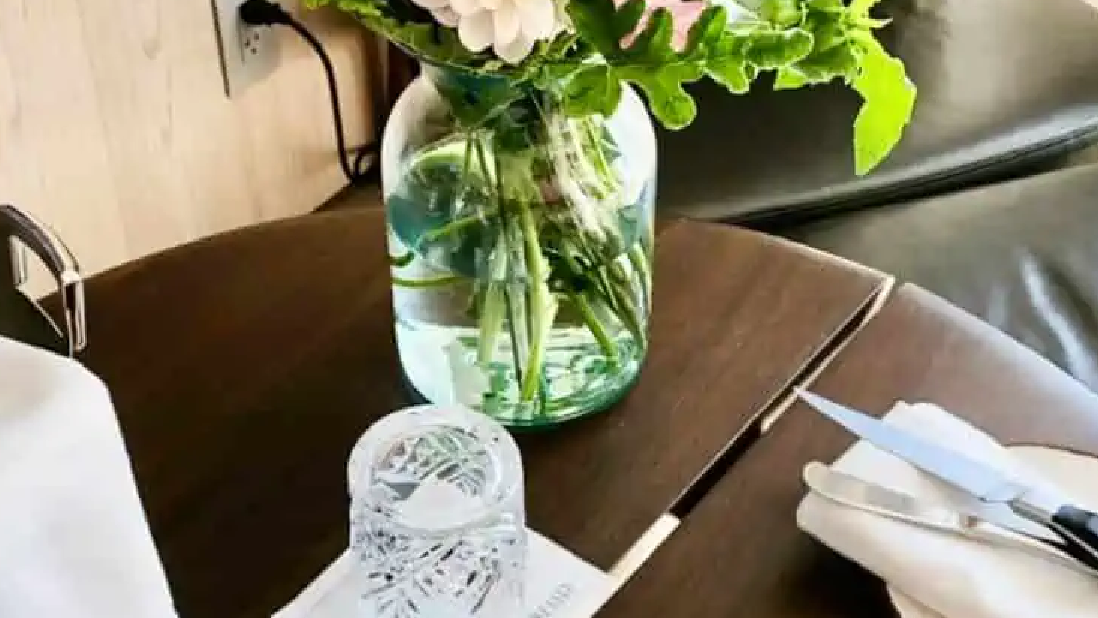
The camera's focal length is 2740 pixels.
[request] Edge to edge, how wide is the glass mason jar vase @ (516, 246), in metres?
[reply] 0.12 metres.
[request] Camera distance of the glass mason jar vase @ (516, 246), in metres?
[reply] 1.21 metres.
